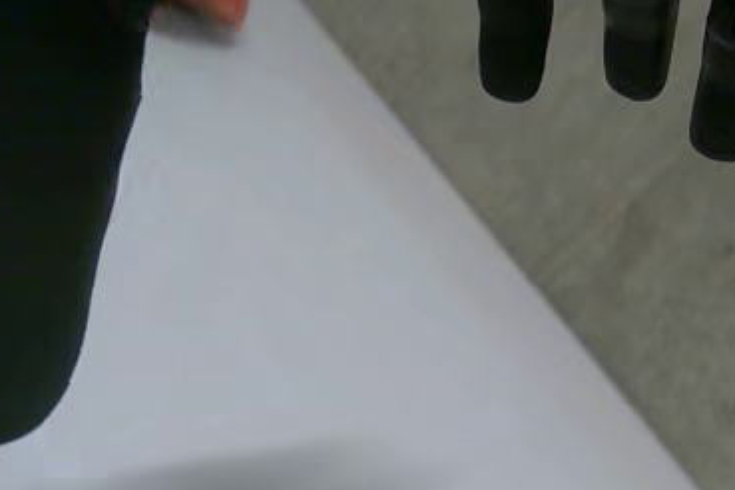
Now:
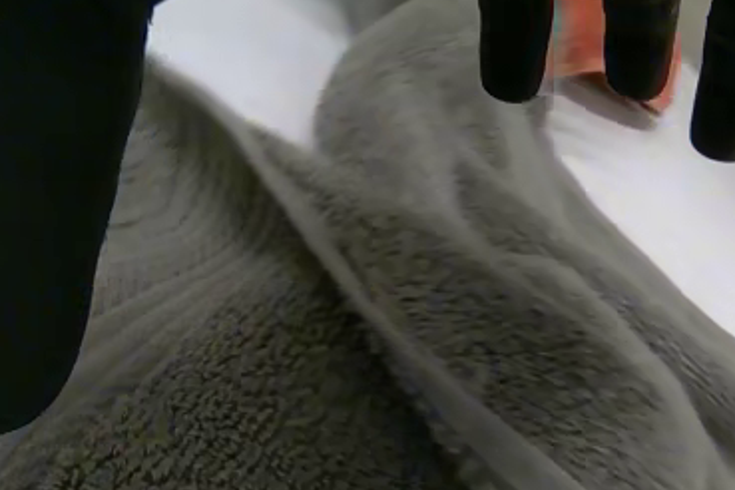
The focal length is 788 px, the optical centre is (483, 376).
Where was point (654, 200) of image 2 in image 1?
[223, 108]
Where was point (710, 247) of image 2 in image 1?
[290, 157]
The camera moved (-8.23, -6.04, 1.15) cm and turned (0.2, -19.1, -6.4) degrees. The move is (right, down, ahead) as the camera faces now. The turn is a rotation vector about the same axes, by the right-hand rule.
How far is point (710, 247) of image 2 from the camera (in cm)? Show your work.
In image 1: (290, 157)
Lens distortion: small
Without the rotation = (290, 157) rotated by (-0.2, 19.1, 6.4) degrees = (581, 159)
Shift in x = 581 − 710 = -129 px
Pixels from centre = 581 − 483 = 98 px
Depth = (focal length × move right − pixels from centre × move ahead) ÷ shift = (788 × (-8.23) − 98 × 1.15) ÷ (-129) = (-6485.24 − 112.7) ÷ (-129) = -6597.94 ÷ (-129) = 51.1 cm
